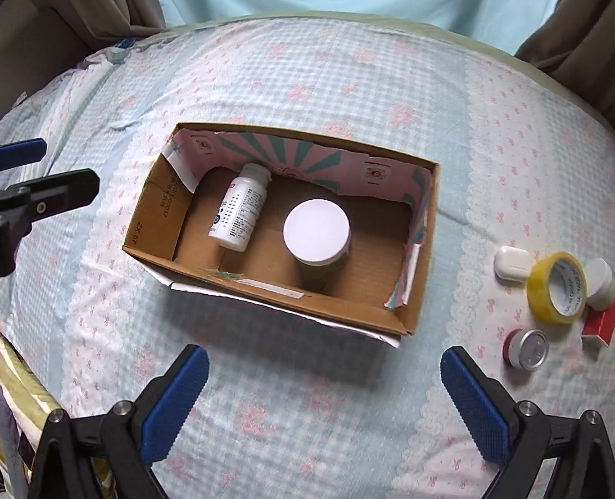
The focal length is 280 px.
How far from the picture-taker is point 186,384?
89 millimetres

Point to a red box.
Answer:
(604, 321)

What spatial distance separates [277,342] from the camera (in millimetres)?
311

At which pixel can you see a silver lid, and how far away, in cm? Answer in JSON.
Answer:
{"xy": [527, 349], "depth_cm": 23.1}

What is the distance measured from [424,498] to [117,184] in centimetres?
70.1

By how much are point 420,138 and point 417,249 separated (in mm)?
212

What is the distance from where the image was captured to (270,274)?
333mm

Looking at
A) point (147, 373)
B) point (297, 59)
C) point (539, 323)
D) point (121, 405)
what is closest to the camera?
point (121, 405)

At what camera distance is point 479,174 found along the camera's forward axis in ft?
1.076

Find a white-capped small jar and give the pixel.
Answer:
[602, 283]

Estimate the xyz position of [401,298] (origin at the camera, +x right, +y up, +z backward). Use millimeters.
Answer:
(85, -44, -239)

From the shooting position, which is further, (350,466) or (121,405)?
(350,466)

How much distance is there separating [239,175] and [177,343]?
23.5cm

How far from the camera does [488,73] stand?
0.375 m

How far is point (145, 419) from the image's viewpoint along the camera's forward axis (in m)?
0.061

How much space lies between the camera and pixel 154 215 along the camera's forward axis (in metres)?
0.303

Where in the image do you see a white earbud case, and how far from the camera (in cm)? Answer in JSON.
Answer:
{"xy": [512, 263], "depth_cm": 27.8}

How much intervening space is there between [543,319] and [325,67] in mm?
530

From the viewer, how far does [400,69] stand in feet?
1.308

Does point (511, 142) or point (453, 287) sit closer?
point (453, 287)

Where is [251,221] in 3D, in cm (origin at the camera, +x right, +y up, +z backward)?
(-6.6, 3.4, -32.4)
